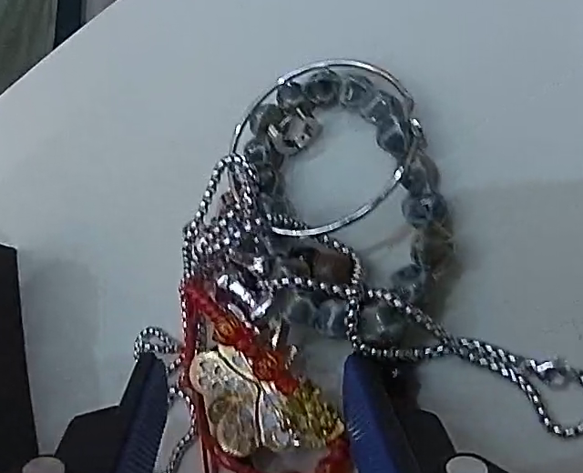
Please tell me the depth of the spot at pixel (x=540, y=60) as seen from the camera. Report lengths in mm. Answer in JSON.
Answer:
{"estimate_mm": 122}
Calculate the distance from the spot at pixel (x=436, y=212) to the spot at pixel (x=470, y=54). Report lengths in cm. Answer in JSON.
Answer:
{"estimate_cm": 4.3}
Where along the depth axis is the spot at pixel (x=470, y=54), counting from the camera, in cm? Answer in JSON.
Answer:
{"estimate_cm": 13.2}
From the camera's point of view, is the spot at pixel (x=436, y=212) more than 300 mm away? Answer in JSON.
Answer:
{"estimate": false}
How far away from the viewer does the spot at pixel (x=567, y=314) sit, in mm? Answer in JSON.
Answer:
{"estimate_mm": 108}
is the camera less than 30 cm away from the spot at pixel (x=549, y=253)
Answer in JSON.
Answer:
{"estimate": true}
